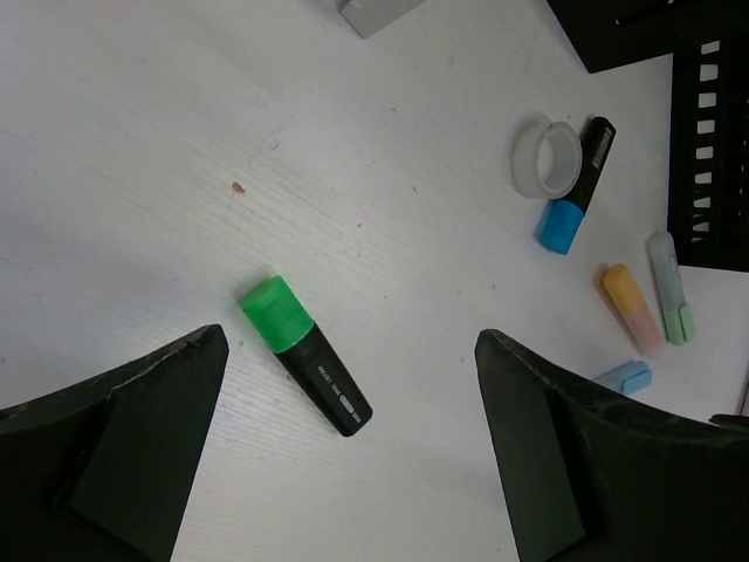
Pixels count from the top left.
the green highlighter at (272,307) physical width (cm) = 2.5
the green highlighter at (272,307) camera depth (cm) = 22.9
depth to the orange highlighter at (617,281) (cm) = 36.4
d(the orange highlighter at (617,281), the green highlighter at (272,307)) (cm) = 28.2
